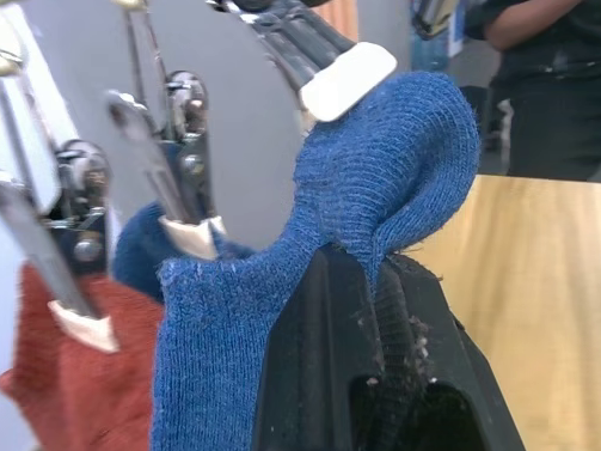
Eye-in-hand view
Please tell me the depth of the end clip at 323,53 as seen from the camera.
a: 4.3in
b: 7.3in
a

Please tell me the depth of pixel 219,278 as seen from the camera.
a: 2.6in
b: 3.8in
b

Please tell me the depth of pixel 390,436 as seen from the camera.
a: 1.4in
b: 2.6in
b

Please tell me the depth of the person at 588,30 as seen from the camera.
a: 23.9in
b: 35.4in
b

Please tell me the depth of pixel 320,170 as seen from the camera.
a: 15.6in
b: 7.8in
c: 3.9in
c

Please tell me the depth of pixel 228,390 as seen from the camera.
a: 6.6in
b: 3.7in
b

What's the depth of pixel 190,407 in this frame?
a: 3.6in
b: 1.1in
c: 1.9in
a

Along the viewing direction, how far away is pixel 355,113?
a: 1.2in
b: 1.8in
c: 4.2in
d: 2.8in
c

